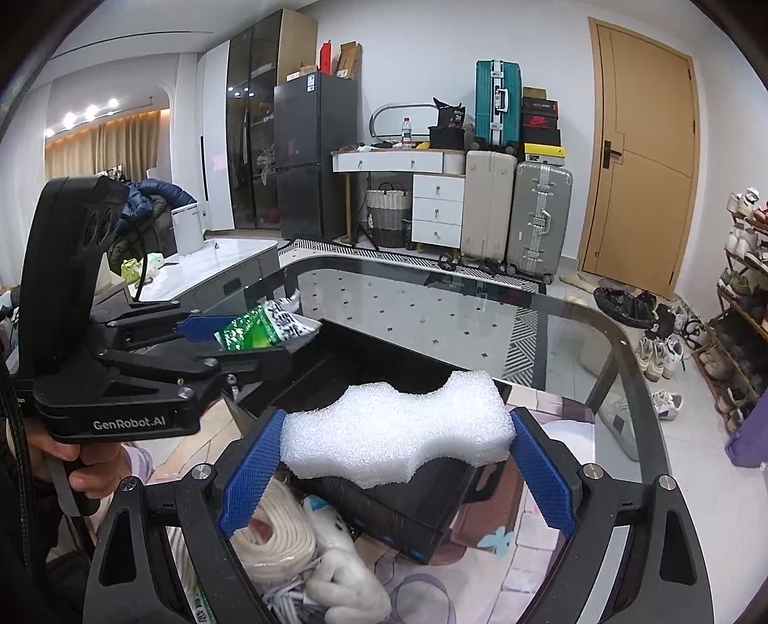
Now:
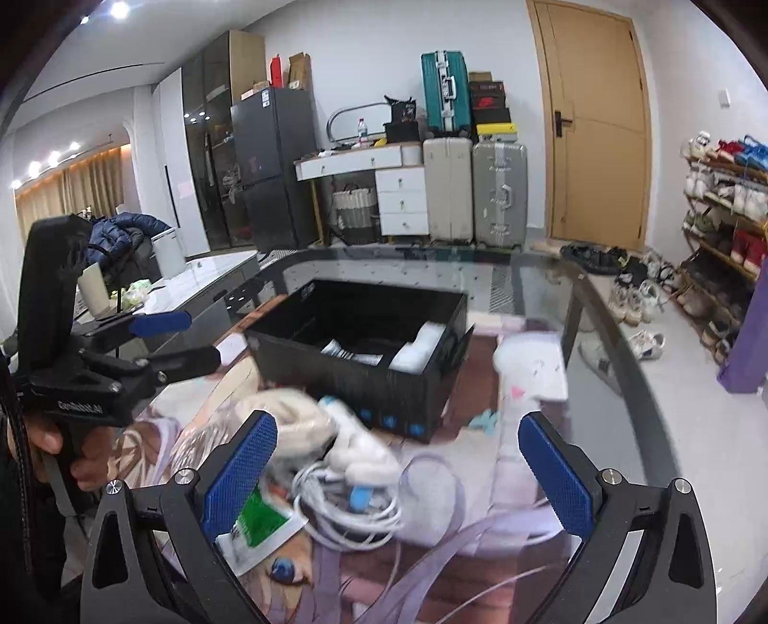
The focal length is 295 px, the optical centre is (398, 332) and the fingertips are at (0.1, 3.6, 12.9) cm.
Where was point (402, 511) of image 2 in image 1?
out of view
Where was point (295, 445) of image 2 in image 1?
[269, 574]
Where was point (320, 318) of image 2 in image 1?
[326, 363]
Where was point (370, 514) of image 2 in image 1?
out of view
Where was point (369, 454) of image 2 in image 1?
[355, 593]
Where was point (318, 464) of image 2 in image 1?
[296, 583]
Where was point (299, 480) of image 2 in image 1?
[273, 594]
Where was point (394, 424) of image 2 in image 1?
[391, 541]
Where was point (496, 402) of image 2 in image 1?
[514, 519]
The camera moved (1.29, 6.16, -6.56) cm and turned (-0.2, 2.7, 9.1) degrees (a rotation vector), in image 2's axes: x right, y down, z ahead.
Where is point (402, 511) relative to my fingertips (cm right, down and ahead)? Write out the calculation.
In image 1: out of view, so can't triangulate
Estimated depth ≈ 17.4 cm
Right of the camera ≈ 0.3 cm
Down from the camera ≈ 12.2 cm
From the fingertips = (right, down, depth) − fingertips = (0.3, 12.2, 17.4) − (0.1, 3.6, 12.9) = (0.2, 8.6, 4.5) cm
Would the fingertips close on that exact spot? no
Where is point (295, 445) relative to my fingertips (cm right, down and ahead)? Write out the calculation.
In image 1: (269, 574)
Lens distortion: too large to triangulate
Estimated depth ≈ 16.2 cm
Right of the camera ≈ -6.2 cm
Down from the camera ≈ 6.9 cm
From the fingertips = (right, down, depth) − fingertips = (-6.2, 6.9, 16.2) − (0.1, 3.6, 12.9) = (-6.3, 3.3, 3.3) cm
Would the fingertips close on that exact spot? no
